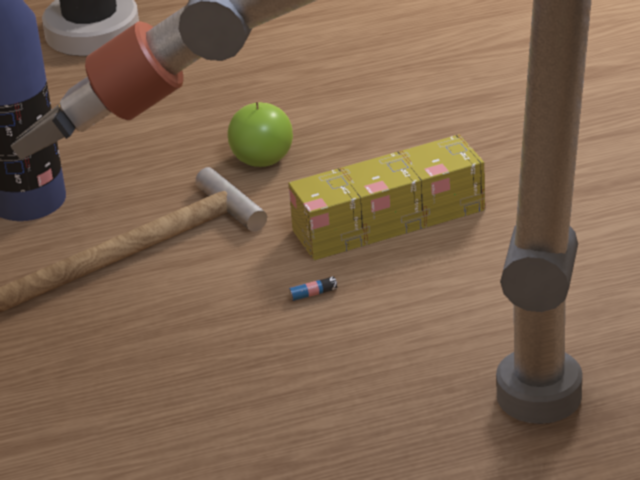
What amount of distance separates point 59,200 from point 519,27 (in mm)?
655

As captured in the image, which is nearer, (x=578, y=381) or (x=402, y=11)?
(x=578, y=381)

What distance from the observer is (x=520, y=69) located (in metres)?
2.372

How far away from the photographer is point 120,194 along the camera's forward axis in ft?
7.239

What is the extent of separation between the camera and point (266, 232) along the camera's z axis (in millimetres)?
2127

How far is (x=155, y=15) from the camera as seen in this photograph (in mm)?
2543

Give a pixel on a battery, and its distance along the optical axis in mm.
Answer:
(313, 288), 2020 mm

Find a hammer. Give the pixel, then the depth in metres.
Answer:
(140,238), 2.098 metres

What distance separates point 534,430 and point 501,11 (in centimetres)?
81.3

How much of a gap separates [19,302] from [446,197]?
0.476m

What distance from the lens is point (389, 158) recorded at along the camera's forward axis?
6.932 ft

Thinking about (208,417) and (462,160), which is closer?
(208,417)

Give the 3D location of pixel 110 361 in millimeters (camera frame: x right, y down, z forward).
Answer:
(-214, 124, 1962)

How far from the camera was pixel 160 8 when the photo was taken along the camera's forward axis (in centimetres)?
255.7

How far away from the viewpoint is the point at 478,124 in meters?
2.277

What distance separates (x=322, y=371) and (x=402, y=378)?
3.22 inches

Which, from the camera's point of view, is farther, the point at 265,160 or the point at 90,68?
the point at 265,160

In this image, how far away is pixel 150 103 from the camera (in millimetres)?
1786

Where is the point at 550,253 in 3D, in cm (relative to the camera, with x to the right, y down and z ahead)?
(20.9, 1.2, 173.9)
